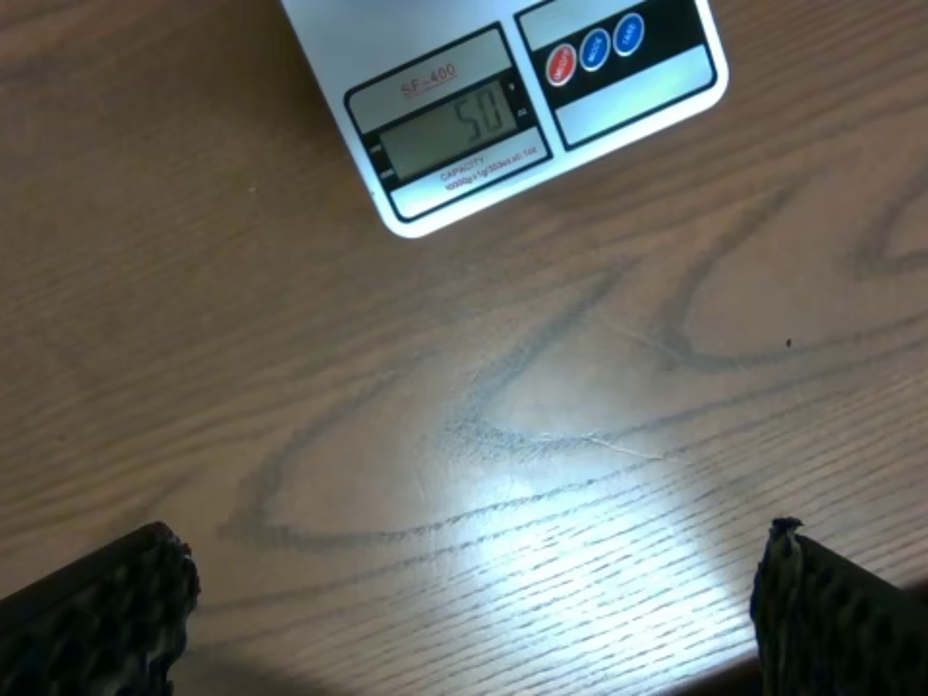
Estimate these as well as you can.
Prompt: Does the hand's line of travel pass the display at column 468, row 122 at a distance of 20 millimeters or less?
Response: no

Prompt: Distance and direction, both horizontal and vertical, from the gripper's aim to the white digital kitchen scale at column 486, row 89 in millimeters? Roughly is fine. Just the number. Count left and up as positive.
Response: [-3, +55]

Prompt: By how much should the gripper move forward to bring its tips level with the white digital kitchen scale at column 486, row 89 in millimeters? Roughly is fine. Just the number.
Response: 195

Prompt: From the tips of the fingers, how far forward along the approach axis is the display at column 468, row 122 in millimeters? Roughly is fine. Just the number.
Response: 192

